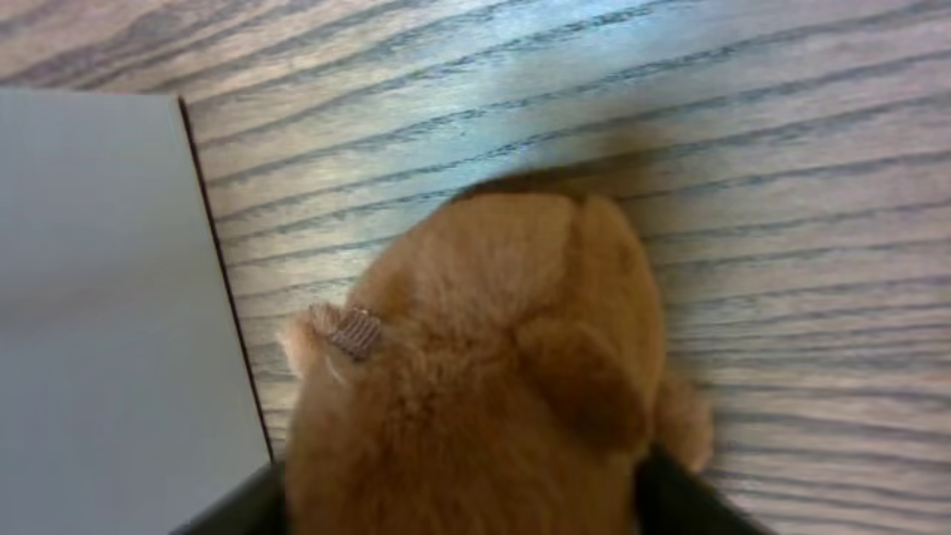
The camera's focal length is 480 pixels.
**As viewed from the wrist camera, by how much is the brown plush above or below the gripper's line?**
In the tool frame, the up-or-down offset from the tool line to the brown plush is 2 centimetres up.

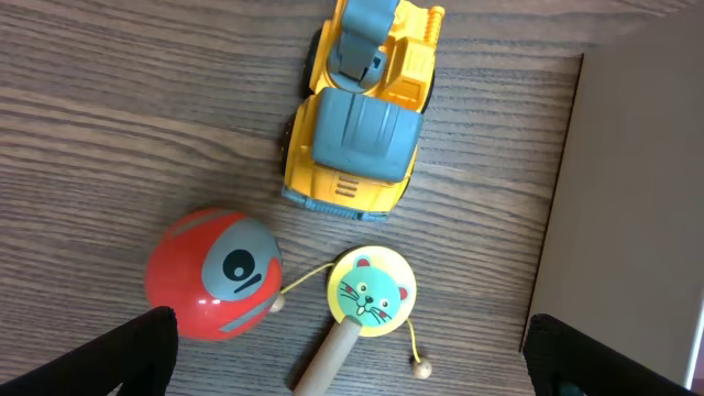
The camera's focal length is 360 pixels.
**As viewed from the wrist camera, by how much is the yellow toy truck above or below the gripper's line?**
In the tool frame, the up-or-down offset from the tool line to the yellow toy truck is 4 centimetres up.

